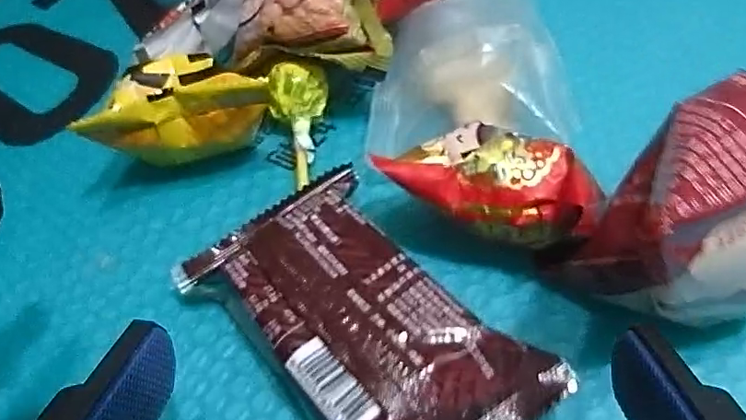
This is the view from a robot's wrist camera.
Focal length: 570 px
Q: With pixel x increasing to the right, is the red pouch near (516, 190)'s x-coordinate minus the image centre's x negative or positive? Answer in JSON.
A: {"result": "positive"}
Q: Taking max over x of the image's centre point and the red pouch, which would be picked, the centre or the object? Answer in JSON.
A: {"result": "the object"}
